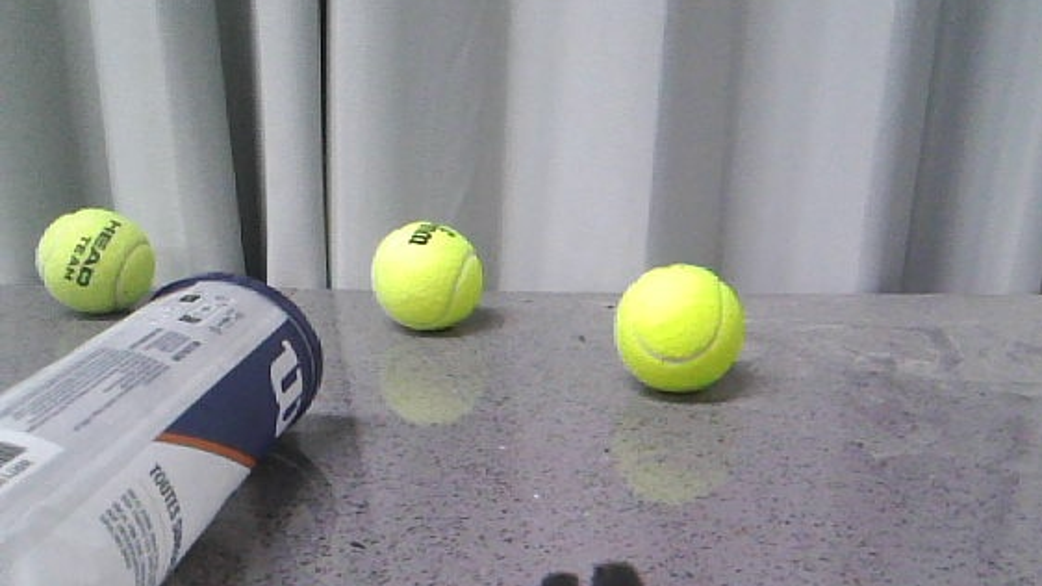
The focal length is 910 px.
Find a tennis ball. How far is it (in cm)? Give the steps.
Pixel: (427, 269)
Opposite edges: (371, 275), (482, 275)
Size in the image = 482 − 371 = 111 px
Actual size ≈ 6.7 cm
Distance from the camera = focal length × actual size ÷ size in the image = 910 × 6.7 ÷ 111 = 54.9 cm
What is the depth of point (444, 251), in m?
0.547
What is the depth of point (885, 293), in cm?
68.1
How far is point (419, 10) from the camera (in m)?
0.597
